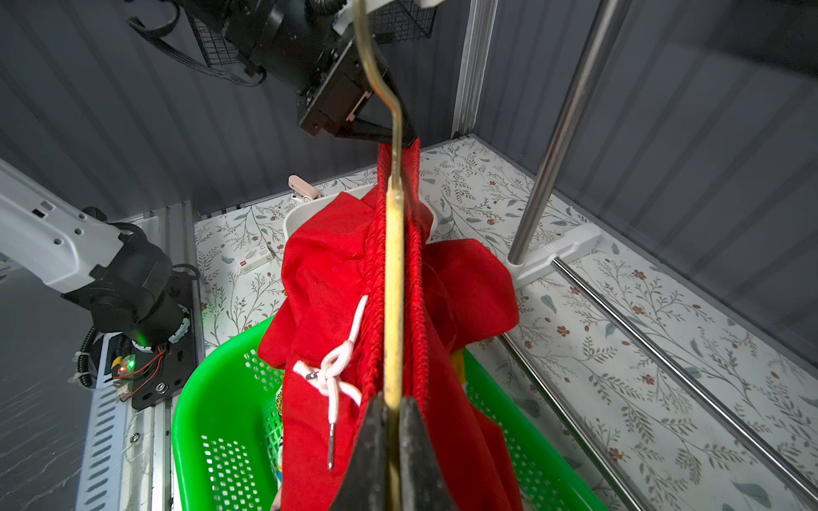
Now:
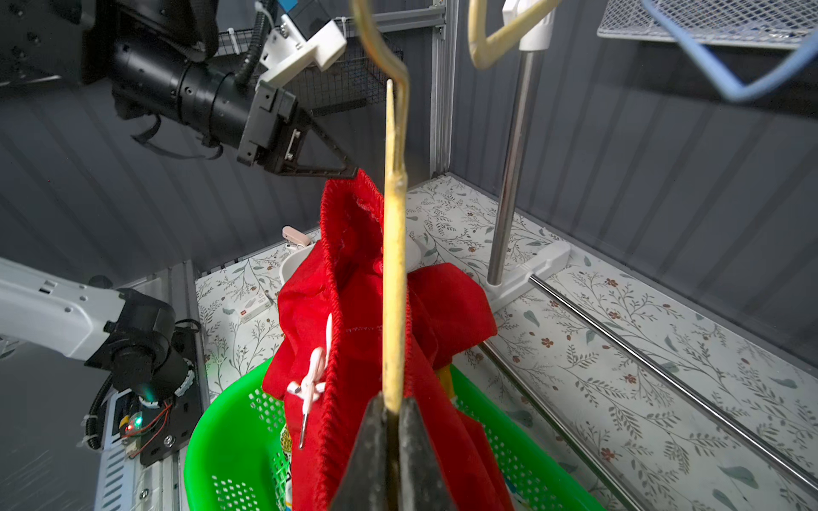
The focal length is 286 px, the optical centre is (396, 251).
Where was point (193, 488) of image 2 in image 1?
[180, 448]
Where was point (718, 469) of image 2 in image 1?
[731, 484]
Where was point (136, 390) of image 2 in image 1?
[127, 333]
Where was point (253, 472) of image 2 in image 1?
[246, 430]
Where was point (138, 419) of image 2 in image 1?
[131, 362]
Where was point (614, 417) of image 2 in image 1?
[627, 417]
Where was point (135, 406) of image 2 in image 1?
[128, 347]
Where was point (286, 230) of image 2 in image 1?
[293, 179]
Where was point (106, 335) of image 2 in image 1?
[91, 279]
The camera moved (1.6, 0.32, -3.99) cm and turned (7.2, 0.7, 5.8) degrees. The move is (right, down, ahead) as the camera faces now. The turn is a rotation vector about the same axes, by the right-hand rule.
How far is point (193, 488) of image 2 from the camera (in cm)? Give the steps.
In image 1: (180, 448)
Lens distortion: small, but non-square pixels can throw off triangulation
Depth ≈ 25.7 cm
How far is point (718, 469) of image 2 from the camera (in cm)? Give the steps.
In image 1: (731, 484)
Lens distortion: small, but non-square pixels can throw off triangulation
Depth ≈ 31.7 cm
